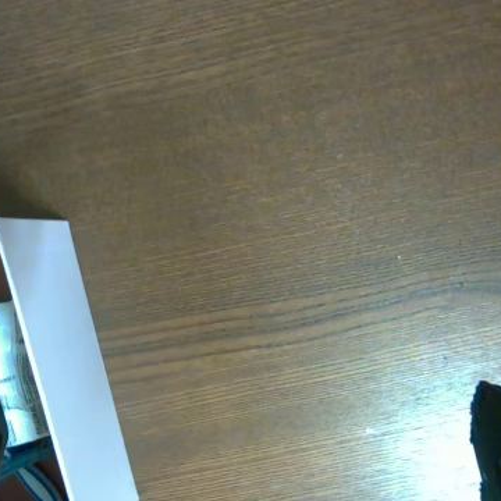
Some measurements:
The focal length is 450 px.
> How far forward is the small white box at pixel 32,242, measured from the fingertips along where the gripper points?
Something like 5.4 inches.
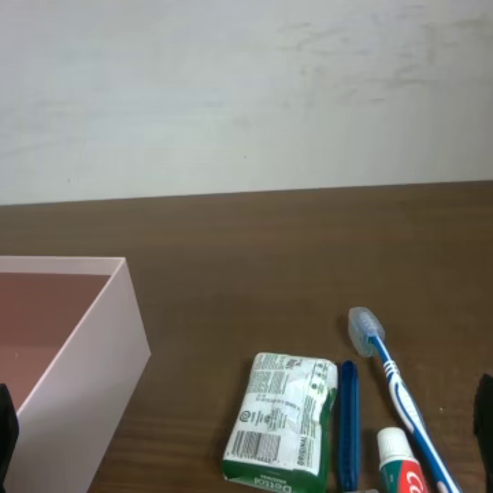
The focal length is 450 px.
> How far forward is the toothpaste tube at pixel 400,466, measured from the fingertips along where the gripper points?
Something like 3.5 inches.
